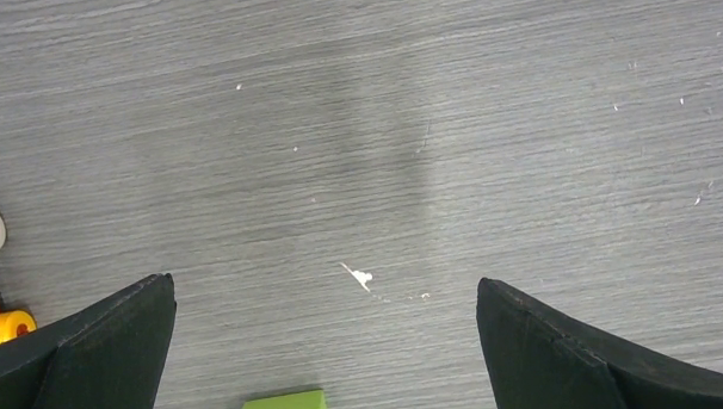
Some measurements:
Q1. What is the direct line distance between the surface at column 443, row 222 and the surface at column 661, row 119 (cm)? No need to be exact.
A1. 13 centimetres or so.

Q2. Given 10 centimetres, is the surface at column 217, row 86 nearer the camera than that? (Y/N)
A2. N

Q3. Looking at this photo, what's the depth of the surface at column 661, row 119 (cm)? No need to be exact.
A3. The depth is 29 centimetres.

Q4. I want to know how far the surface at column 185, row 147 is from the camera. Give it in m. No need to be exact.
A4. About 0.29 metres.

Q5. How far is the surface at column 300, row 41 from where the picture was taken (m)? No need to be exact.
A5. 0.28 metres.

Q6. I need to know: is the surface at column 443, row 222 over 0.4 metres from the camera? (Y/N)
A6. N

